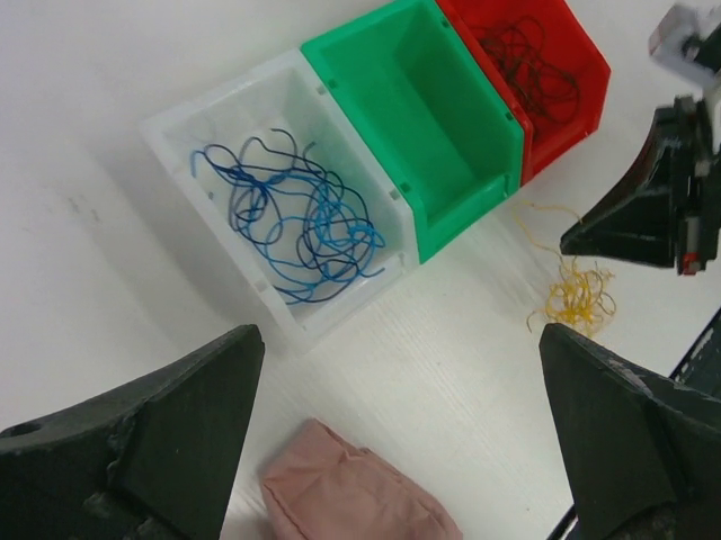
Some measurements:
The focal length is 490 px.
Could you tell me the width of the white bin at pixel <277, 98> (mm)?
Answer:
119 millimetres
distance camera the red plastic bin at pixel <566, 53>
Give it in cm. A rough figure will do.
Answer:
45 centimetres
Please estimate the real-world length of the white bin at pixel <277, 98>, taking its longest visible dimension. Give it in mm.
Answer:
180 millimetres
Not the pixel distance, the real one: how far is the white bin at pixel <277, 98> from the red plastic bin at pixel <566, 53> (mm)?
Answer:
268 millimetres
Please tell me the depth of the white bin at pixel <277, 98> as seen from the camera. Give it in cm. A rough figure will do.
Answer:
36 centimetres
